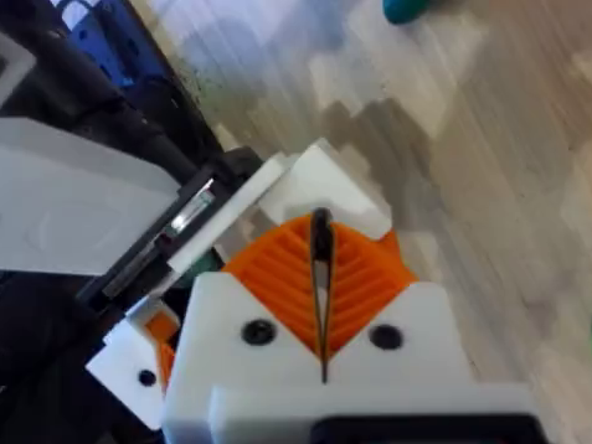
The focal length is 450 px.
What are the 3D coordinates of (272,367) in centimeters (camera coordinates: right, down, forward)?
(-0.7, 4.2, 13.0)

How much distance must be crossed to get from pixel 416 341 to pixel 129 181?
0.123 m

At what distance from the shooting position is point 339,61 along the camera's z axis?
1.098 ft

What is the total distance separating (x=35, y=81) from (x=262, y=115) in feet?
0.638

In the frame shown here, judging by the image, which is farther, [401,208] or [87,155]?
[401,208]

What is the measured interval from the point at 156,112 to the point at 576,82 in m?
0.306

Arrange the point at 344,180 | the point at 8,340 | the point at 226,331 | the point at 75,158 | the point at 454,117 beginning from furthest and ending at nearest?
1. the point at 8,340
2. the point at 454,117
3. the point at 344,180
4. the point at 75,158
5. the point at 226,331

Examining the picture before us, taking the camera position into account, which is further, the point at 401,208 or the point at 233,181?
the point at 401,208

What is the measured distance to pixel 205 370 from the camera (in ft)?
0.424

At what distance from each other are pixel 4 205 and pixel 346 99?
9.77 inches

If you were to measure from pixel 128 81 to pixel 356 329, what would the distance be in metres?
0.329

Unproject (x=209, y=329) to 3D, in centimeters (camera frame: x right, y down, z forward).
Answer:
(-2.7, 3.3, 14.2)

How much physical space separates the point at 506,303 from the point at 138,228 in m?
0.291

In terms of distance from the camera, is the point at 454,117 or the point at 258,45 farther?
the point at 258,45

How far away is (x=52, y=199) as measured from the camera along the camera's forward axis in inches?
6.51

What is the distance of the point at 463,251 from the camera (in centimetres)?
35.4

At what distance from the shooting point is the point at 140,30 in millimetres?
376

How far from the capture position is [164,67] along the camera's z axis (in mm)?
382

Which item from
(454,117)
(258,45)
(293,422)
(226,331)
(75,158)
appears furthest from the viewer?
(258,45)

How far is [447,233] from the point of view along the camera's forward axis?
0.354 meters

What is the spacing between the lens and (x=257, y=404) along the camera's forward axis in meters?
0.109

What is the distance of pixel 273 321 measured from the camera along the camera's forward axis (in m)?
0.147

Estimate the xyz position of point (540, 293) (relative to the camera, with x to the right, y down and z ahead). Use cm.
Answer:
(18.9, 5.5, 34.4)
